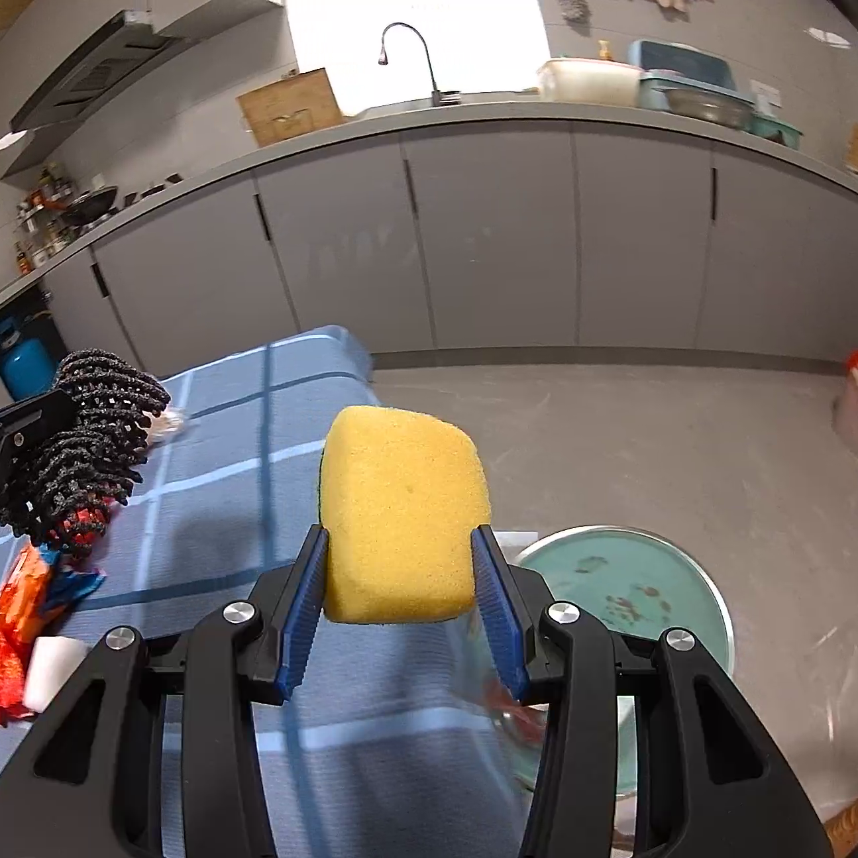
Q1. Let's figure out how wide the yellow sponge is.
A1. Side to side, the width of the yellow sponge is about 5.4 centimetres.

